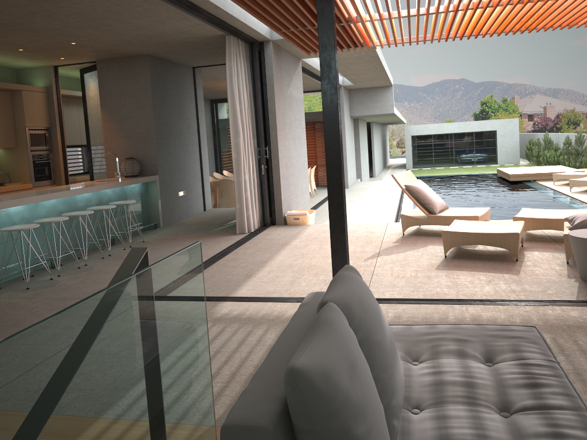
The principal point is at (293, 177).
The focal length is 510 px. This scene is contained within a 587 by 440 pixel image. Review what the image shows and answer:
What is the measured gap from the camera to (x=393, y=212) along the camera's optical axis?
10.8 metres

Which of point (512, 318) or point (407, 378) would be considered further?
point (512, 318)

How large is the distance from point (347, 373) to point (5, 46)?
7.77 m

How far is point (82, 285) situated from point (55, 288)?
0.26 m

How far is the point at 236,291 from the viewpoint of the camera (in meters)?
4.72

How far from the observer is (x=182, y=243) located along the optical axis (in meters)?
7.17

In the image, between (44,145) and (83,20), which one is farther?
(44,145)

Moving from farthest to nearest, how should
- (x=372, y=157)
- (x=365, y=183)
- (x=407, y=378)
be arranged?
(x=372, y=157), (x=365, y=183), (x=407, y=378)

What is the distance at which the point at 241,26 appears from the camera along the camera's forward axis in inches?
274

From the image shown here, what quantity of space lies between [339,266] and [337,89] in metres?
1.38

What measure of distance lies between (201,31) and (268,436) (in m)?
6.65

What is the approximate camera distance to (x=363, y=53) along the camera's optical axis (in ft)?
32.6

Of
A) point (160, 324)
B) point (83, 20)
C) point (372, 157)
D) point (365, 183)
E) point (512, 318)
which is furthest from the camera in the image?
point (372, 157)

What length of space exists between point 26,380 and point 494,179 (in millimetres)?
16573

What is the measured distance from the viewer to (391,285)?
4.60 meters

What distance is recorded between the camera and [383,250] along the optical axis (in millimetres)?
6029

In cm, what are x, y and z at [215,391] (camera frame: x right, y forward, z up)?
(-43, 281, -118)

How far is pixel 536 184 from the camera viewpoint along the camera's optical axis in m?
14.0

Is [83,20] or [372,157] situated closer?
[83,20]

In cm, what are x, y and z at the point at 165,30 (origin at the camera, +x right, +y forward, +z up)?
(-174, 687, 200)

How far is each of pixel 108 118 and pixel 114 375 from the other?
8028 millimetres

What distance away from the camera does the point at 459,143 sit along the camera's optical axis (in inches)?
1253

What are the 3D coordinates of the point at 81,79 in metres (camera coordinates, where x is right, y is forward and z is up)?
(-3.99, 9.54, 1.84)
